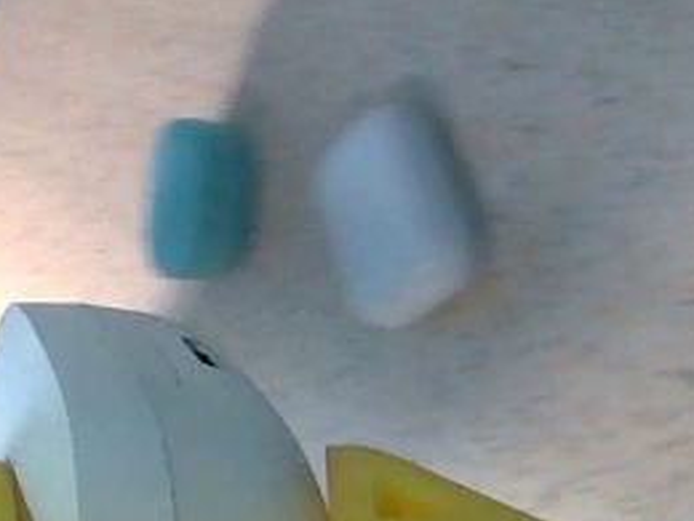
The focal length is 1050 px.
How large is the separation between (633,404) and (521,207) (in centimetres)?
5.7

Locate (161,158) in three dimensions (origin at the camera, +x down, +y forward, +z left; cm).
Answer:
(-3.7, 38.3, 6.9)

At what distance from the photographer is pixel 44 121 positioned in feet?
1.783

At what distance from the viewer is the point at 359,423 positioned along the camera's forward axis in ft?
1.089

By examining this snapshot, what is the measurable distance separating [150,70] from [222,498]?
0.388 meters

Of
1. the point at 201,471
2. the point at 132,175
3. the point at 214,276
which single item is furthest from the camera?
the point at 132,175

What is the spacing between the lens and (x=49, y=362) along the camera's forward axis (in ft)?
0.301

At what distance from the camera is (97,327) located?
0.097m

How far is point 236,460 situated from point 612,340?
0.189 meters

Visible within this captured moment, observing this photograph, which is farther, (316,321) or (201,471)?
(316,321)

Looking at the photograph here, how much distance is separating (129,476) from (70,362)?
1.4 centimetres

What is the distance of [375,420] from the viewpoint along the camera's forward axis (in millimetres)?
326

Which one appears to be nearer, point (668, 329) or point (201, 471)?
point (201, 471)

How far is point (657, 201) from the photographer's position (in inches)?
9.93

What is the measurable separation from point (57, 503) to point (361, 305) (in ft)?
0.745

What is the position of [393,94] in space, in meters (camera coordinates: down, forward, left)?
(-0.051, 0.324, -0.014)

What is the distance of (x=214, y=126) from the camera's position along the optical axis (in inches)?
14.84

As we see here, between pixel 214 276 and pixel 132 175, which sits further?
pixel 132 175

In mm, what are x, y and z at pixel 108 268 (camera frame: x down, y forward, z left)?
(4, 473, 109)

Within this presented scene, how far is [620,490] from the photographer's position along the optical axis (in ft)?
0.850

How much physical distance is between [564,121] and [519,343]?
5.8 centimetres

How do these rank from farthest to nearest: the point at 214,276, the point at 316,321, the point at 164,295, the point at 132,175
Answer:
the point at 132,175, the point at 164,295, the point at 214,276, the point at 316,321

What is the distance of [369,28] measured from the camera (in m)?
0.333
